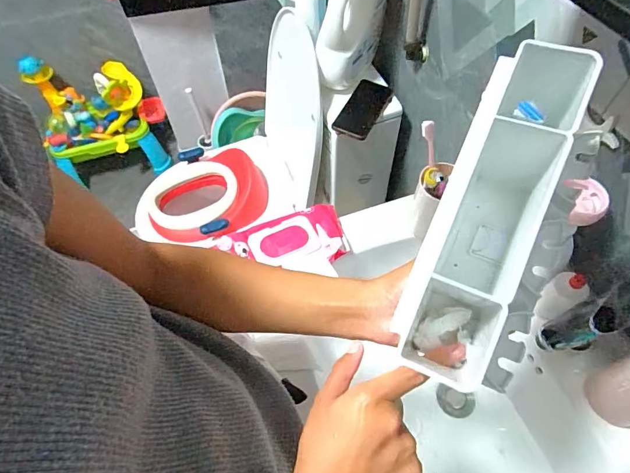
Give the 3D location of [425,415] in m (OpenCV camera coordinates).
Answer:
(0.170, 0.277, 0.611)

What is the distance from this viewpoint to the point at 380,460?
0.923ft

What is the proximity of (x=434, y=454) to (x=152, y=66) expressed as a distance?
5.036ft

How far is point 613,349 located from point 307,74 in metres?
0.833

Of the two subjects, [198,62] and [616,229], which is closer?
[616,229]

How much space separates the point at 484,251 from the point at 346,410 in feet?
0.579

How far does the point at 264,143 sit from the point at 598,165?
902mm

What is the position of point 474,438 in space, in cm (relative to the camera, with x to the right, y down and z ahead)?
(23.8, 30.1, 58.9)

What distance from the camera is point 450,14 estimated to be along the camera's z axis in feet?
2.188

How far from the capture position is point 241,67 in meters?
1.455

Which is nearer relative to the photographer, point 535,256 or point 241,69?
point 535,256

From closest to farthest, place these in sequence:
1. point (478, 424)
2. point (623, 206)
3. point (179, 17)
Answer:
1. point (623, 206)
2. point (478, 424)
3. point (179, 17)

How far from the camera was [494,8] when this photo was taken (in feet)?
1.907

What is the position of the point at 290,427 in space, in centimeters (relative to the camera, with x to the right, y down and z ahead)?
(-2.2, 17.0, 35.2)

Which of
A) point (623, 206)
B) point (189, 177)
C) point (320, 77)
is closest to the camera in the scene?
point (623, 206)

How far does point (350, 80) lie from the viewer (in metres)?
0.835

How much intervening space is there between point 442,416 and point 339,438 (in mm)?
390

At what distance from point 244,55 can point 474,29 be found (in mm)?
969

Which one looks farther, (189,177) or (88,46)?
(88,46)

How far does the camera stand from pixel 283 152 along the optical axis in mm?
1192

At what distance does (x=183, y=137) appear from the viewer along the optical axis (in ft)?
5.524

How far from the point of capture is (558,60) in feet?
0.866

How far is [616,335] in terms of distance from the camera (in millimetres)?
510
